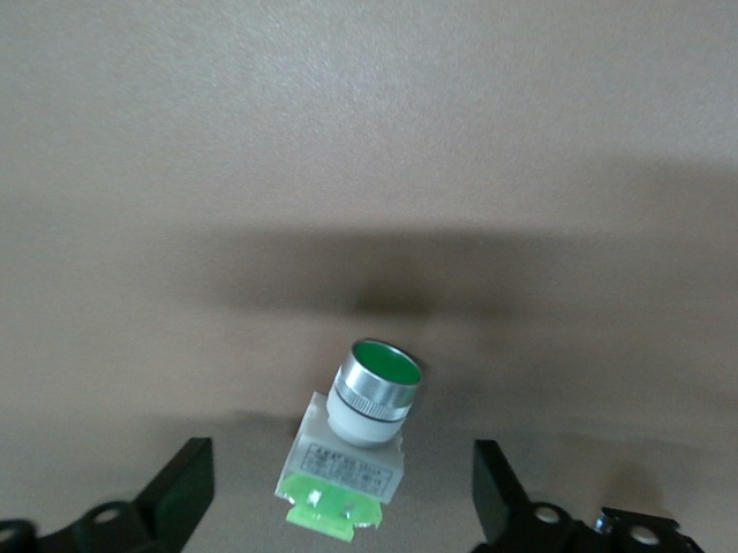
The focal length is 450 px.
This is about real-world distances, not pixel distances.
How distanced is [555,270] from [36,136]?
0.590 feet

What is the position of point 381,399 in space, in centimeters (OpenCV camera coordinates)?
(0.3, 3.8, 14.6)

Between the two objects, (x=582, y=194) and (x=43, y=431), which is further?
(x=43, y=431)

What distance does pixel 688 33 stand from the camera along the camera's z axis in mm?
137

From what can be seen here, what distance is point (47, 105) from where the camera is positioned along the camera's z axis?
0.143 metres

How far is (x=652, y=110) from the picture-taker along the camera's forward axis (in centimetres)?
14.2

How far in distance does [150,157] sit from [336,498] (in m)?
0.131

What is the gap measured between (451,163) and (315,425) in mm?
100

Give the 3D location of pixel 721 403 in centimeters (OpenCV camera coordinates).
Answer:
(13.3, 4.7, 17.0)

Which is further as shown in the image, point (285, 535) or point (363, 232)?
point (285, 535)

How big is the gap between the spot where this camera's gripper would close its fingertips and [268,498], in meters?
0.045

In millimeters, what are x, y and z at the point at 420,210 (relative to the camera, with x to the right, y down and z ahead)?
(16, -24, 151)

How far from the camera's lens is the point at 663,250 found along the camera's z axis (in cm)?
15.4

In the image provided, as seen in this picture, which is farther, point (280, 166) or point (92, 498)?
point (92, 498)

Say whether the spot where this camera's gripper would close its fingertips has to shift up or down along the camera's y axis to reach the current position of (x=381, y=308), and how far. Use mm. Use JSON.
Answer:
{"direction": "up", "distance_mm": 53}

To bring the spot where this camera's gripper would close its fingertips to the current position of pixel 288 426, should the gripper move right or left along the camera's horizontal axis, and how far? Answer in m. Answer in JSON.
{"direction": "left", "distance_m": 0.022}

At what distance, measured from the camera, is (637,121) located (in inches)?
5.64

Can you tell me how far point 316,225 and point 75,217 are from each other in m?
0.083

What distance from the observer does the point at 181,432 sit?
17.4 centimetres

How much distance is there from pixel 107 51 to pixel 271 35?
0.052m

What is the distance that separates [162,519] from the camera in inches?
4.52

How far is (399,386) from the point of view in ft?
0.482

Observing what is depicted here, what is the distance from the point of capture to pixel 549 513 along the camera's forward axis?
4.08 inches

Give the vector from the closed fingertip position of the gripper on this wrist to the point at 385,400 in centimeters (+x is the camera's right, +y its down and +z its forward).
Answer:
(1.5, -2.3, -1.8)

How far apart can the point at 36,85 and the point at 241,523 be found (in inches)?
6.98
